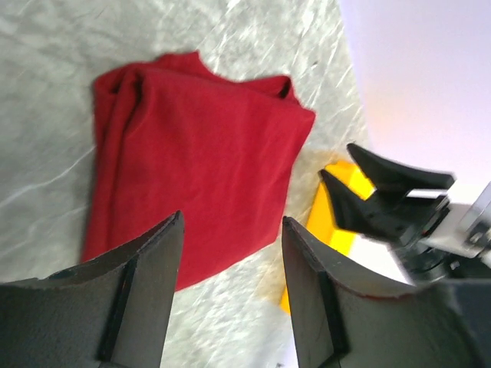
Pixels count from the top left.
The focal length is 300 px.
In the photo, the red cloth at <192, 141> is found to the left of the gripper.
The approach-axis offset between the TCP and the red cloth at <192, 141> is 113 mm.
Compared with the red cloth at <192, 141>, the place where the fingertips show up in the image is lower.
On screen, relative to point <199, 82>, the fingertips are lower.
